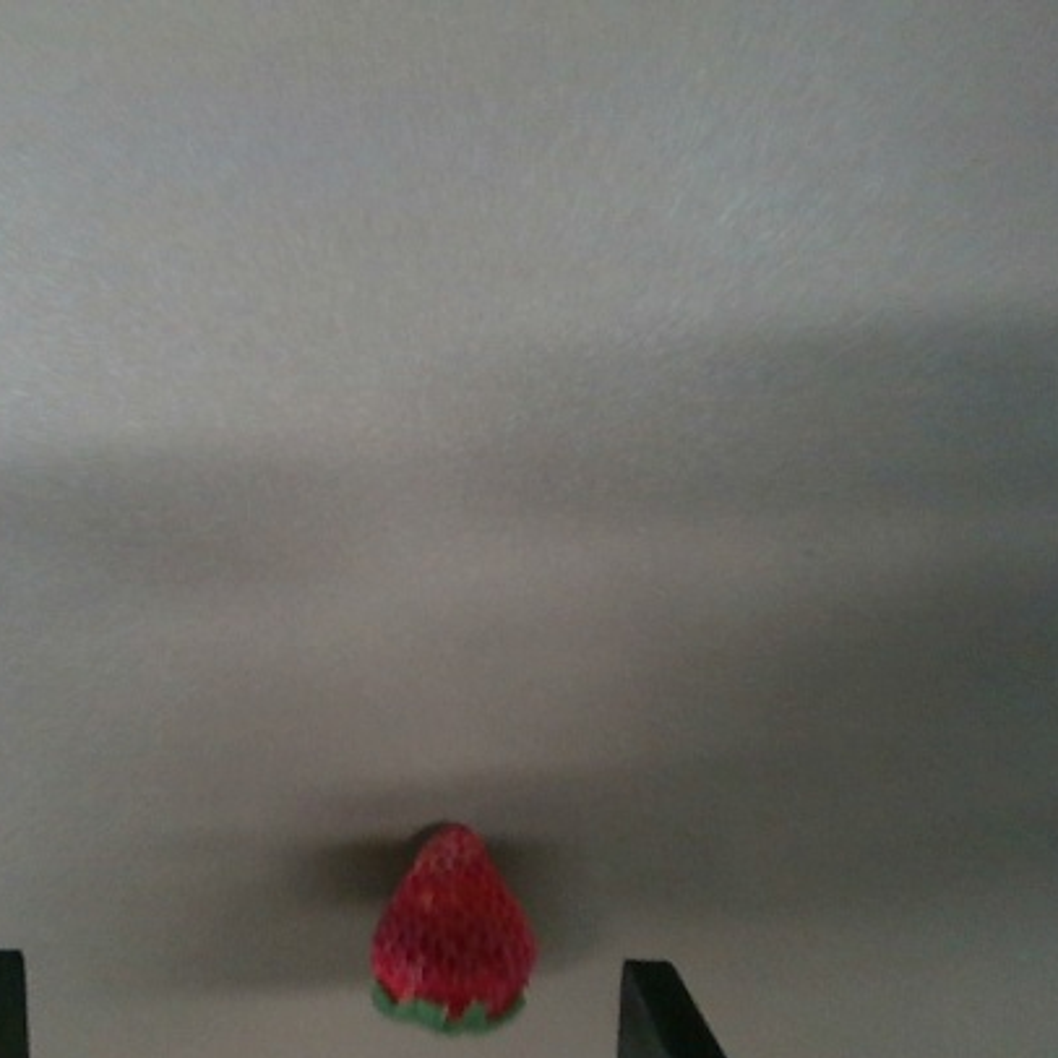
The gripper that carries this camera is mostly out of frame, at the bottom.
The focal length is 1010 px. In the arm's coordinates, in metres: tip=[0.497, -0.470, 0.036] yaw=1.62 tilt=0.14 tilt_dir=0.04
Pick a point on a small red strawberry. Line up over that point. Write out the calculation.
Small red strawberry: pixel (452, 952)
Spot straight below the gripper: (338, 894)
Error right in the picture: about 0.022 m
Error up in the picture: about 0.001 m
Picture right, in the arm's axes = (cos(yaw), sin(yaw)) = (cos(1.62), sin(1.62)) = (-0.049, 0.999)
Picture up, in the arm's axes = (-sin(yaw), cos(yaw)) = (-0.999, -0.049)
Move = error right * picture right + error up * picture up = 0.022 * (-0.049, 0.999) + 0.001 * (-0.999, -0.049) = (-0.002, 0.022) m
Goal = tip + move = (0.497, -0.470) + (-0.002, 0.022) = (0.495, -0.448) m
Length of the move = sqrt((-0.002)^2 + 0.022^2) = 0.022 m
Already lined up (within 0.02 m)? 0.022 >= 0.02, so no
